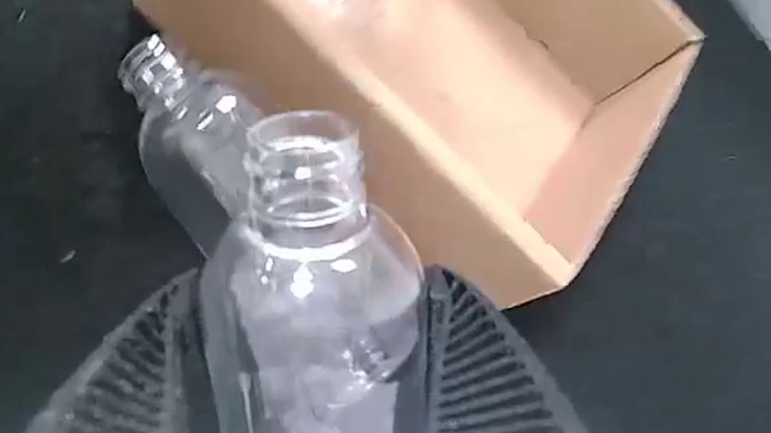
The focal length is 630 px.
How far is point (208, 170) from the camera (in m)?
0.163
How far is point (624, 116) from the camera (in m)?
0.238
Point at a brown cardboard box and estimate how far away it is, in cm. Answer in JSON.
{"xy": [510, 95], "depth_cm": 26.3}
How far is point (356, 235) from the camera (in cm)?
10.5
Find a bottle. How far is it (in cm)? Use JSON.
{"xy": [312, 280], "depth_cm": 10.2}
